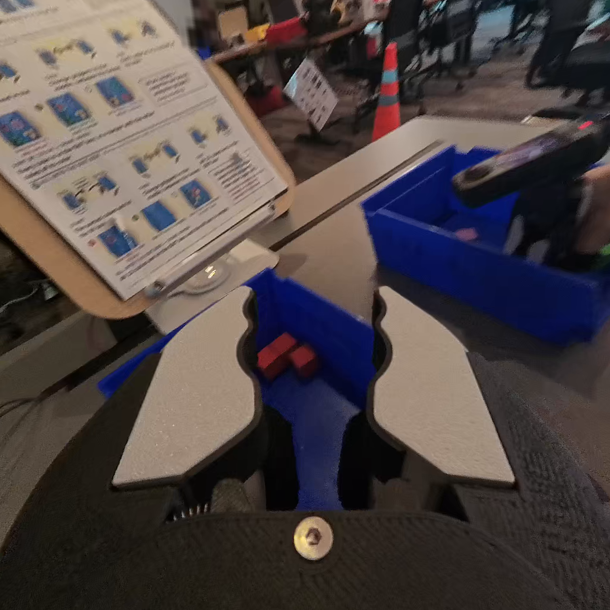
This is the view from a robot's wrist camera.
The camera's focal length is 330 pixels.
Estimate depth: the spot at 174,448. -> 67 millimeters.
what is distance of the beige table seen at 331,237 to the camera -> 582 millimeters.
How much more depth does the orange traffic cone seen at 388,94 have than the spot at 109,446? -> 1905 millimeters.
